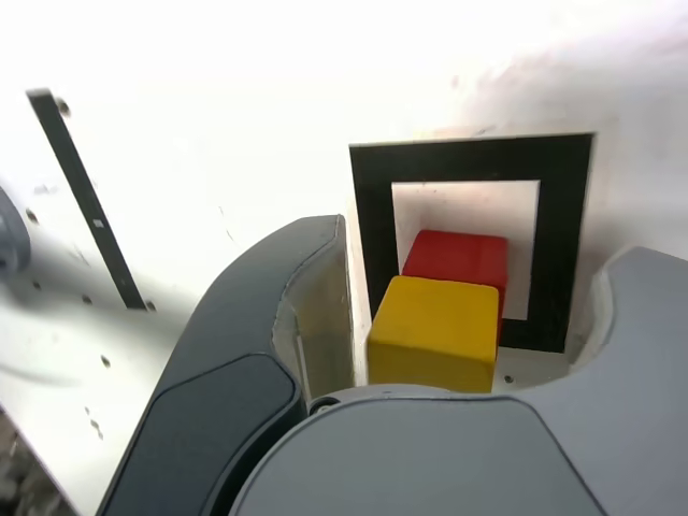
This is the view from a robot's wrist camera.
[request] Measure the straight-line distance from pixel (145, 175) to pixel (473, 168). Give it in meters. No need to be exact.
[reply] About 0.18 m
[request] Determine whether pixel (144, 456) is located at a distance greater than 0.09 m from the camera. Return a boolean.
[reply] False
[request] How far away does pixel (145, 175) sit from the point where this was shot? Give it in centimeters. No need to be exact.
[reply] About 24 cm
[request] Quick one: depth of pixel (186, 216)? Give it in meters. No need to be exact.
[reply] About 0.24 m
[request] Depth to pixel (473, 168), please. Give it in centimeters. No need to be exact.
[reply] About 18 cm
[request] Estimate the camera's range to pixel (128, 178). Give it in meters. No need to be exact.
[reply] About 0.24 m
